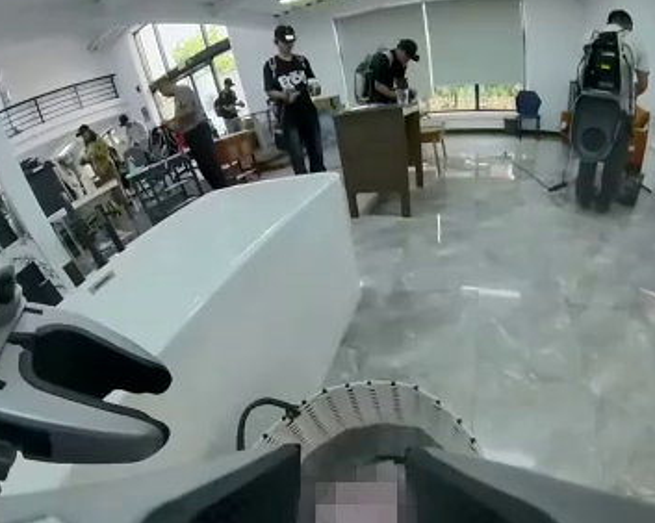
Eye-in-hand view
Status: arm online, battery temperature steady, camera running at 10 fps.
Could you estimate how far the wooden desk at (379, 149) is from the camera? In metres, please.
1.83
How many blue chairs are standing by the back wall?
One
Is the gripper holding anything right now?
No, the gripper doesn't appear to be holding anything.
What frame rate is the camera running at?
The camera is running at 10 fps.
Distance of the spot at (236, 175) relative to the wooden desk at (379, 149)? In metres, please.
3.13
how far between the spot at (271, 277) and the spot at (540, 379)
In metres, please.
0.91
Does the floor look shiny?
Yes, it's shiny.
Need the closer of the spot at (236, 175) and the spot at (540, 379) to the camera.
spot at (540, 379)
